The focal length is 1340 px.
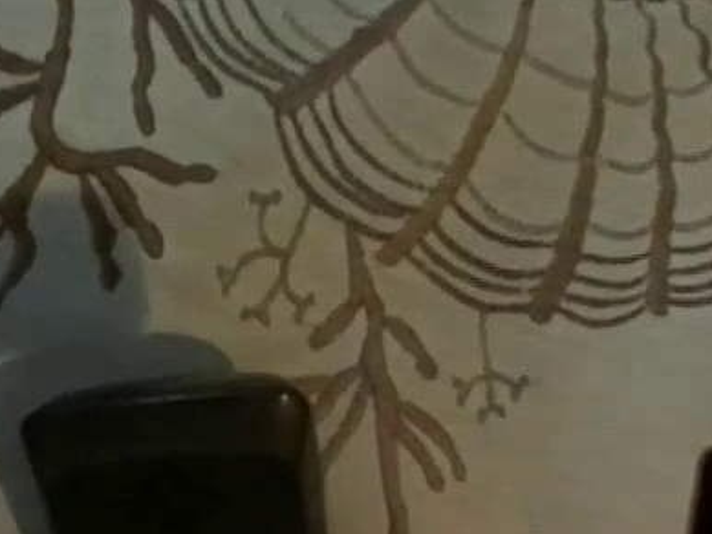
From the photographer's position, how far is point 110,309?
25.8 cm

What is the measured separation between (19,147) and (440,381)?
3.87 inches

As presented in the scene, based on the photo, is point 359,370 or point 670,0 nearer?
point 359,370

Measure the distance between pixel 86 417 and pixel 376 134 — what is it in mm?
88

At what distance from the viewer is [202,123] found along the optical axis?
27.0cm

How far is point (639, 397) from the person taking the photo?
0.986ft

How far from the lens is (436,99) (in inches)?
11.61

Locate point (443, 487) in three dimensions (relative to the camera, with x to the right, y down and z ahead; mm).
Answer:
(17, 46, 283)

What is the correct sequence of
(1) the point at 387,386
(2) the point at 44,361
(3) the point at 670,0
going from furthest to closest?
(3) the point at 670,0, (1) the point at 387,386, (2) the point at 44,361

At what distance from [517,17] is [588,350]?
0.075 m

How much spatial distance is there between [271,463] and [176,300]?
43 millimetres

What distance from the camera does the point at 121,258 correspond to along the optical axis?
0.851 ft

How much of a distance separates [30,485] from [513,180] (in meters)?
0.121

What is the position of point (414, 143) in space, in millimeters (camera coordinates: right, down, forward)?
(11, -25, 290)

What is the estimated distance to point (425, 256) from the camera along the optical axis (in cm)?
28.5

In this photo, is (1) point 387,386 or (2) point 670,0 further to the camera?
(2) point 670,0

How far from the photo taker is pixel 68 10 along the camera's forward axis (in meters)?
0.266

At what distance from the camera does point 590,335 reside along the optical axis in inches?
11.77

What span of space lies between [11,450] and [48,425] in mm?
16

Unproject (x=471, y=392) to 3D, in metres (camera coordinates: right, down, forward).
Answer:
(0.023, 0.026, 0.287)

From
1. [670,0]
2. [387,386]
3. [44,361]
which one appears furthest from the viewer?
[670,0]

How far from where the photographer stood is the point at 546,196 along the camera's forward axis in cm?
30.2

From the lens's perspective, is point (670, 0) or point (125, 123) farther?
point (670, 0)
